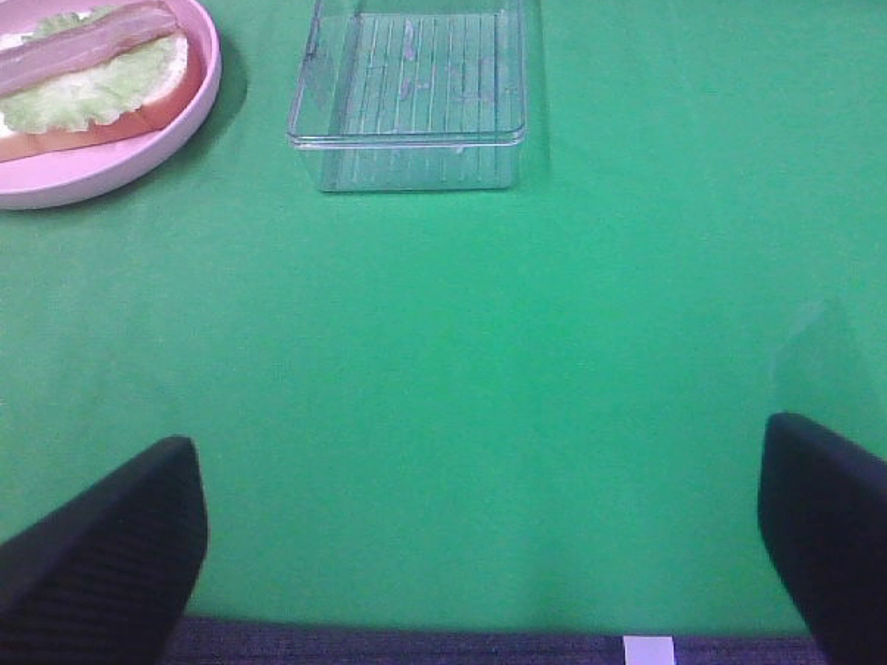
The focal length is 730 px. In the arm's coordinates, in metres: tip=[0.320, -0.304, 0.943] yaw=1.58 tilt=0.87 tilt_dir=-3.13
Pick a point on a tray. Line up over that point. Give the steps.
Tray: pixel (412, 91)
Spot straight below the gripper: (456, 609)
Offset right in the image ≈ -0.030 m
Offset up in the image ≈ 0.314 m
Image right, in the arm's axes = (cos(yaw), sin(yaw)) = (cos(1.58), sin(1.58)) = (-0.009, 1.000)
Image up, in the arm's axes = (-sin(yaw), cos(yaw)) = (-1.000, -0.009)
Move = offset right × image right + offset up × image up = -0.030 × (-0.009, 1.000) + 0.314 × (-1.000, -0.009) = (-0.314, -0.033) m
New position = tip + move = (0.320, -0.304) + (-0.314, -0.033) = (0.006, -0.337) m
Length of the move = √((-0.314)² + (-0.033)²) = 0.316 m
Lined up to begin with (within 0.02 m)? 0.316 ≥ 0.02, so no
